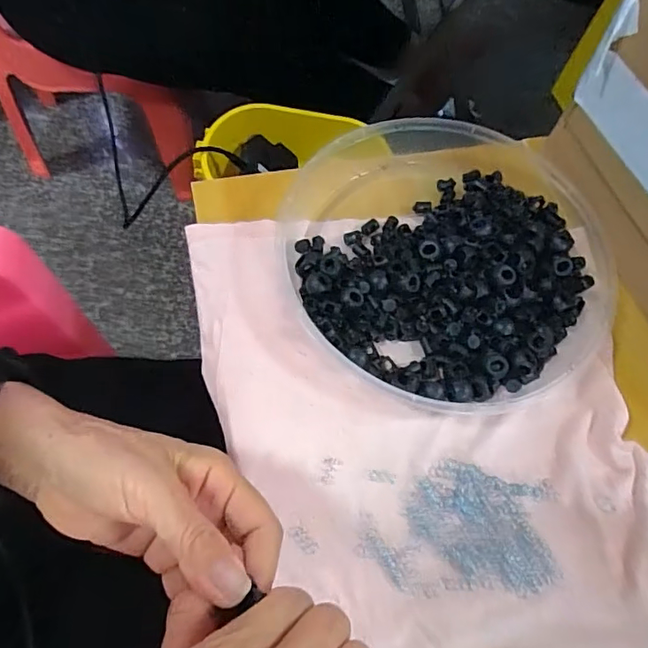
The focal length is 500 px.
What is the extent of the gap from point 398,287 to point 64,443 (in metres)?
0.229

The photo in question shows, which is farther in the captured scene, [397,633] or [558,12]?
[558,12]

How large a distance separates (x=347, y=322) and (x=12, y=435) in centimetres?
20.2

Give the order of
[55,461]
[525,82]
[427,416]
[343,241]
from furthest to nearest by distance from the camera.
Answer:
1. [525,82]
2. [343,241]
3. [427,416]
4. [55,461]

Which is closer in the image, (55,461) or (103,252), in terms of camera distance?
(55,461)

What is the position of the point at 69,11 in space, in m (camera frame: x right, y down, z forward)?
(-0.326, -0.400, 0.636)

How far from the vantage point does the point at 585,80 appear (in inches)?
14.42

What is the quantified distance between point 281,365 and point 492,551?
0.570 ft

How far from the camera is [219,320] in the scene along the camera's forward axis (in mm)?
344

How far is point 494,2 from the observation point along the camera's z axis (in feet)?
4.696

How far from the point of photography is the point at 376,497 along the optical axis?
30.5 centimetres

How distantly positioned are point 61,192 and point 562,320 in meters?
0.973

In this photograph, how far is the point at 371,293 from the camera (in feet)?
1.169

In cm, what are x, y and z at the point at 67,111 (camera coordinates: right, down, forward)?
(-55.5, -46.0, 107.6)

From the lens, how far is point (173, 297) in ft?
3.058

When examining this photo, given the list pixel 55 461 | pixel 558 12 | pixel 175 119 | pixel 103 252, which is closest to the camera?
pixel 55 461

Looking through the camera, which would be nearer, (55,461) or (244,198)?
(55,461)

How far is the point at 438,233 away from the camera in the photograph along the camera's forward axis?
0.374 meters

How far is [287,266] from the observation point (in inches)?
14.48

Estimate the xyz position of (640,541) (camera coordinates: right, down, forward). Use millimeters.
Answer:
(194, 133, 304)

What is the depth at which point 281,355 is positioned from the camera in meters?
0.342

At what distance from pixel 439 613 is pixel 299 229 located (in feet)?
0.886

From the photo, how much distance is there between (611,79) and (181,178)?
828 mm
